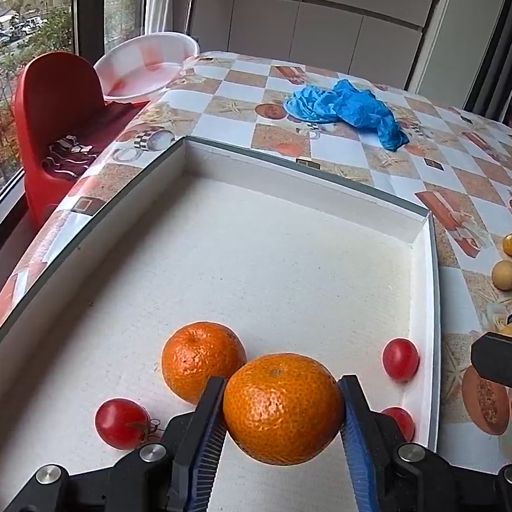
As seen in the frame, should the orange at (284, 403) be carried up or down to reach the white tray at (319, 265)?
up
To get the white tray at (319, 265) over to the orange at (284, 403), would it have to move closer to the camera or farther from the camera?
closer
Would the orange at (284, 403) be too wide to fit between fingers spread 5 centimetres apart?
no
